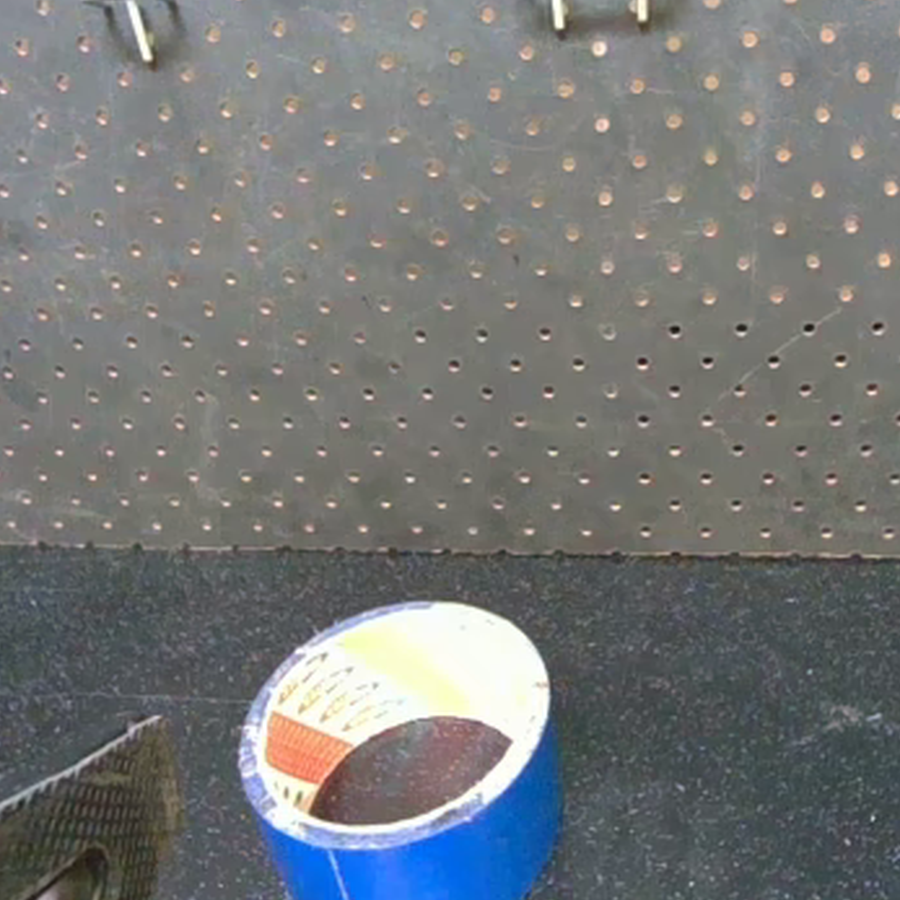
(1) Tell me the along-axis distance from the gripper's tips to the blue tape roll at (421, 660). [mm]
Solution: Roughly 140 millimetres
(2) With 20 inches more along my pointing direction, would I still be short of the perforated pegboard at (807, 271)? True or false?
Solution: False
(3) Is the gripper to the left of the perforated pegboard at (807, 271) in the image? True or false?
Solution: True
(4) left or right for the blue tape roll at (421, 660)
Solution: Left
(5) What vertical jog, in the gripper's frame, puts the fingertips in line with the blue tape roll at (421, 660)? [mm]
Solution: Down 114 millimetres
